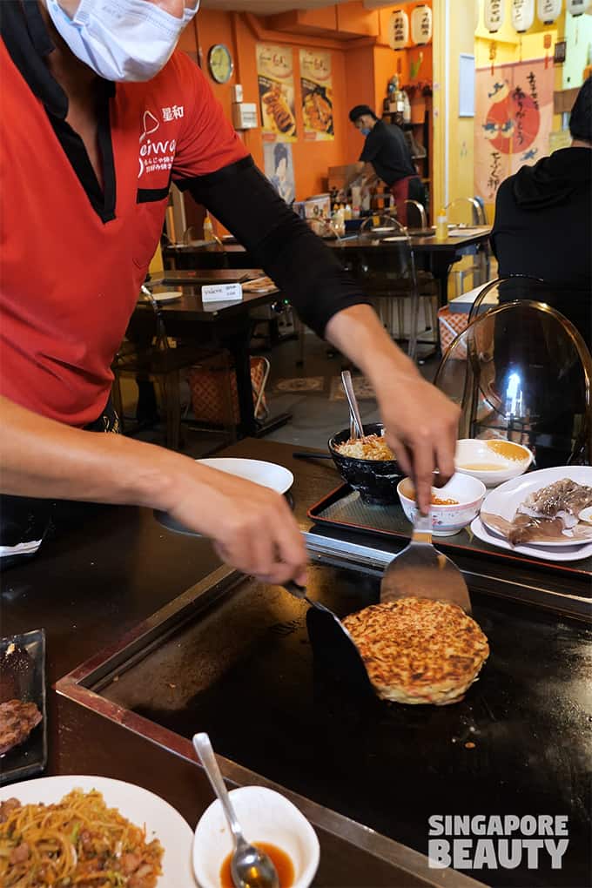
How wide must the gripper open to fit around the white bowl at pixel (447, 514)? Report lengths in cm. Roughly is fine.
11 centimetres wide.
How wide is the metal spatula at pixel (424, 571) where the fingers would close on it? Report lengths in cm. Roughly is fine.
About 11 centimetres.
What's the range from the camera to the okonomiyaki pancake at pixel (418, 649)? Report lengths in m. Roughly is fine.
Somewhere near 1.20 metres.
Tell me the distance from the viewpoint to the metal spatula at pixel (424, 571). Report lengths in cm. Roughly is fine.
The metal spatula at pixel (424, 571) sits about 128 centimetres away.
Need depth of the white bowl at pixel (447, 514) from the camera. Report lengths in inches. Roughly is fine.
It's 54 inches away.
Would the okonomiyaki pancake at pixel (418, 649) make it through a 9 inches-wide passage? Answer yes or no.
yes
